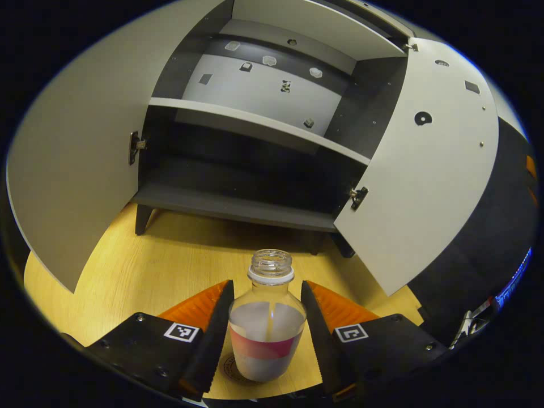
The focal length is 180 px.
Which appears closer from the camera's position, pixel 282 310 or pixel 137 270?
pixel 282 310

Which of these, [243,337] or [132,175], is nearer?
[243,337]

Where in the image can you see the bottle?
(267, 319)

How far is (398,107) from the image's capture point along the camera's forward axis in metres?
0.264

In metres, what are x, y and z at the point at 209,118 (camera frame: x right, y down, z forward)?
(-0.181, -0.285, 0.451)

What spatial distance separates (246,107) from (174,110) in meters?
0.213

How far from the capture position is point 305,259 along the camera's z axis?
1.451 ft

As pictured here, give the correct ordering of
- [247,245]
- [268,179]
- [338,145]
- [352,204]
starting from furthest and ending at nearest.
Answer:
[268,179]
[247,245]
[352,204]
[338,145]

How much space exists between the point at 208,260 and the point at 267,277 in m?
0.295

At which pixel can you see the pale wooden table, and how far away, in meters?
[172,261], 0.314 meters

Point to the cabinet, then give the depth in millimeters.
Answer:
(246, 204), 367 millimeters

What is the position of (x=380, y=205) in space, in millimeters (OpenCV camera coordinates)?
(203, 4, 295)

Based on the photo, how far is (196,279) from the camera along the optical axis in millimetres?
300

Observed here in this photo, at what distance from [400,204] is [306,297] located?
0.811 feet

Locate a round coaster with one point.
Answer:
[232, 371]

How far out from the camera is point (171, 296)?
9.75 inches

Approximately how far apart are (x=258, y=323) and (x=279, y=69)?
64.8 centimetres

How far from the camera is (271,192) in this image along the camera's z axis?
450 mm

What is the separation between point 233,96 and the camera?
1.454 ft

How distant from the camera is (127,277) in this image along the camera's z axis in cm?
23.5

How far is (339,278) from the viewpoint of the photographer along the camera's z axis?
0.410 metres
